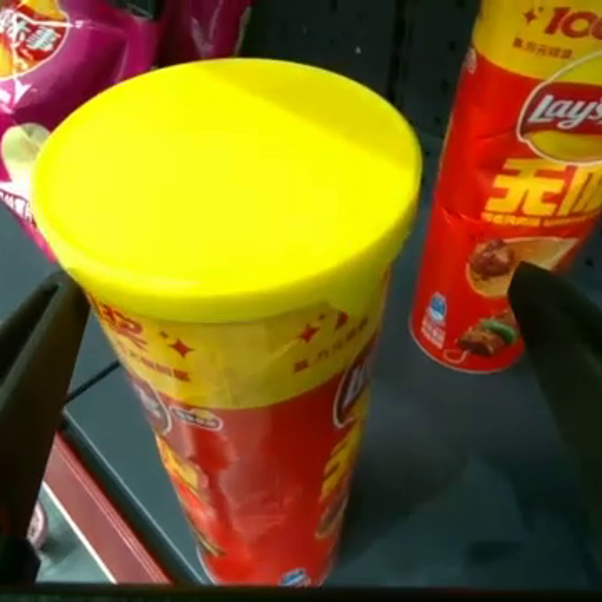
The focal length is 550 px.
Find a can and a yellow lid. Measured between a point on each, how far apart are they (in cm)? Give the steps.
Can: at (571, 59), depth ≈ 17.2 cm
Yellow lid: at (229, 173), depth ≈ 9.1 cm
Difference across the image ≈ 11.8 cm
Depth difference = 17.2 - 9.1 = 8.1 cm
Straight-line distance = sqrt(difference across the image^2 + depth difference^2) = sqrt(11.8^2 + 8.1^2) = 14.3 cm
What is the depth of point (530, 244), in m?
0.235
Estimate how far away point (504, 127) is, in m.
0.200
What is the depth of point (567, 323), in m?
0.102
